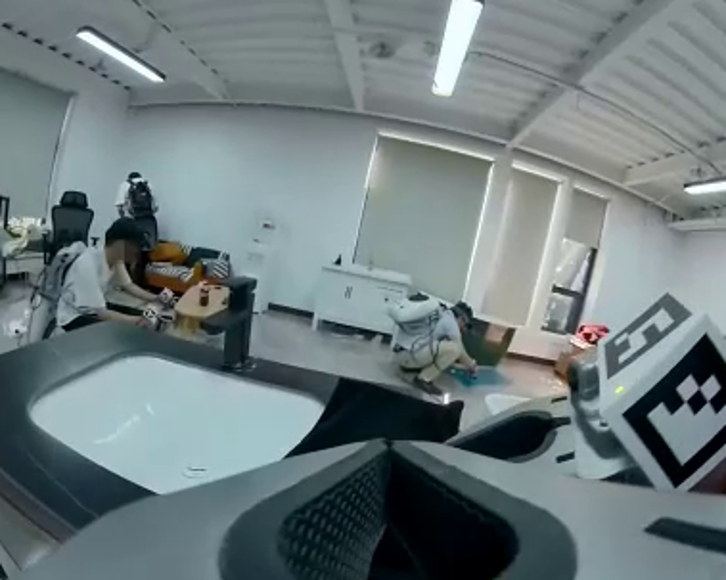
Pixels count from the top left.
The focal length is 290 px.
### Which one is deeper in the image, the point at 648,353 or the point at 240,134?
point at 240,134

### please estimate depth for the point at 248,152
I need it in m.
3.66

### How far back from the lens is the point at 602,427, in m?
0.11

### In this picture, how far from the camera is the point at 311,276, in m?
3.80

